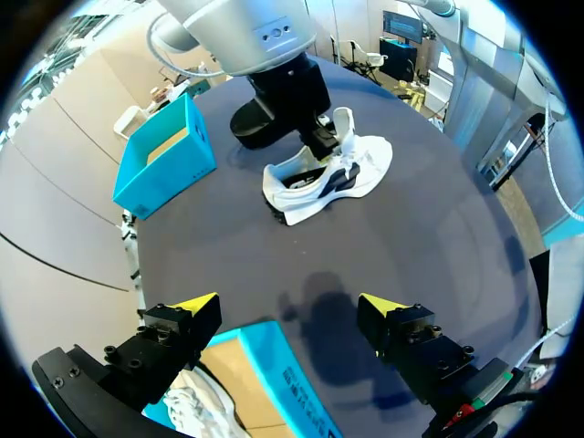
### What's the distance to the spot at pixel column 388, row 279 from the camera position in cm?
Approx. 30.2 centimeters

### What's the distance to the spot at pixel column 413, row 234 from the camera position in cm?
Approx. 32.1 centimeters

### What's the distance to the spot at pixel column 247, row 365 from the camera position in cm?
Approx. 28.1 centimeters

